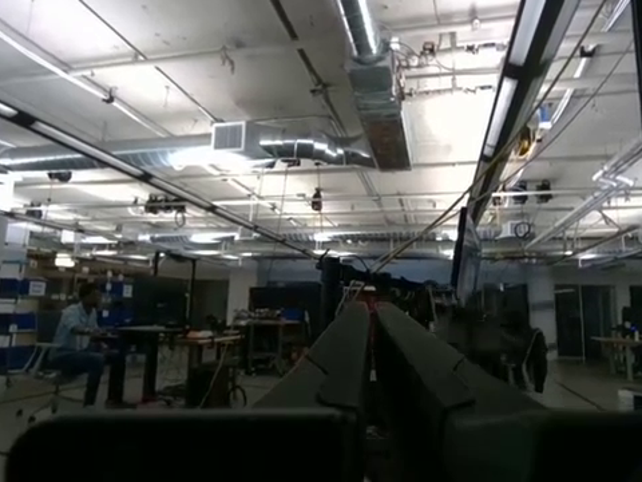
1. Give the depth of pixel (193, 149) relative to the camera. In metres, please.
About 3.947 metres.
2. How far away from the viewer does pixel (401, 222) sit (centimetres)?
About 563.2 centimetres.
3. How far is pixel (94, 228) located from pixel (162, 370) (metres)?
About 2.115 metres.
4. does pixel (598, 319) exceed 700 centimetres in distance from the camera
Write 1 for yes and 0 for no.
0
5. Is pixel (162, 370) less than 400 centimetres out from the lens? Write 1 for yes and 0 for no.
0
